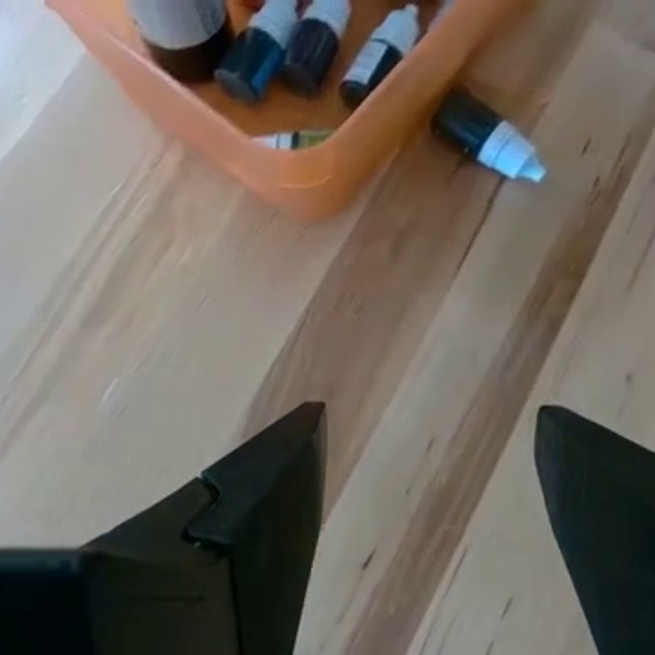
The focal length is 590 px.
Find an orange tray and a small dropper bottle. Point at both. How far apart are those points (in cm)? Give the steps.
Orange tray: pixel (308, 181), depth ≈ 19.0 cm
Small dropper bottle: pixel (251, 62), depth ≈ 22.4 cm
Gap across the image ≈ 6.0 cm
Depth gap = 22.4 − 19.0 = 3.4 cm
Total distance = √(gap across the image² + depth gap²) = √(6.0² + 3.4²) = 6.9 cm
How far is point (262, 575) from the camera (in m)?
0.067
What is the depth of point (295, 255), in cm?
22.7
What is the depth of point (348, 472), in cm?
20.9
